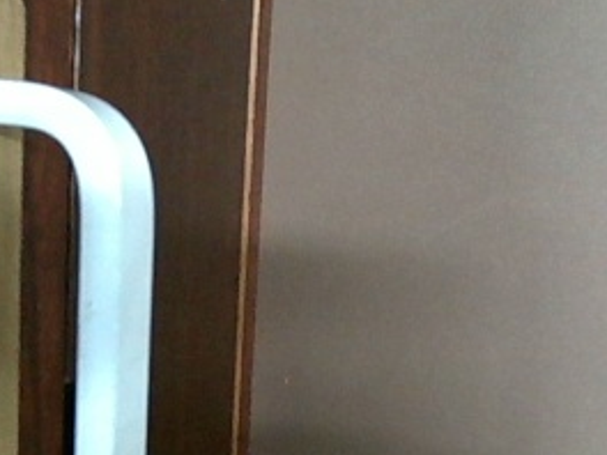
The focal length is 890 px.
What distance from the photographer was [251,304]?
0.997 feet

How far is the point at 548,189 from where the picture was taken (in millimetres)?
273

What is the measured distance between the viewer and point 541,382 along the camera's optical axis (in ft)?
0.907

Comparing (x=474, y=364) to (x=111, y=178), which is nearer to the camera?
(x=111, y=178)

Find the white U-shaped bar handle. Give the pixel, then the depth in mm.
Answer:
(111, 414), 148 mm

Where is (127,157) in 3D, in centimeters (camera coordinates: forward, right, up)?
(15.0, -2.8, 1.1)

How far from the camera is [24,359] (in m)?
0.179

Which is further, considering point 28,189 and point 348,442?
point 348,442

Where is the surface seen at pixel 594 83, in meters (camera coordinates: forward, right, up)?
(0.267, 0.088, 0.044)

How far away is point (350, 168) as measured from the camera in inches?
11.54

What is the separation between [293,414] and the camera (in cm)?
30.4

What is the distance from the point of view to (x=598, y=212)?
0.268 metres

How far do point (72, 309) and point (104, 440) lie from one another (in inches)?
1.92

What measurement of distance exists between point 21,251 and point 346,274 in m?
0.138

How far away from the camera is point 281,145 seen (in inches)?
11.81

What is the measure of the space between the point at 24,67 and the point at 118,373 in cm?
6.6

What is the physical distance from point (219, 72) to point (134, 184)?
0.400 feet

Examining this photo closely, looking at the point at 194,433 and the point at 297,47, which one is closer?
the point at 194,433
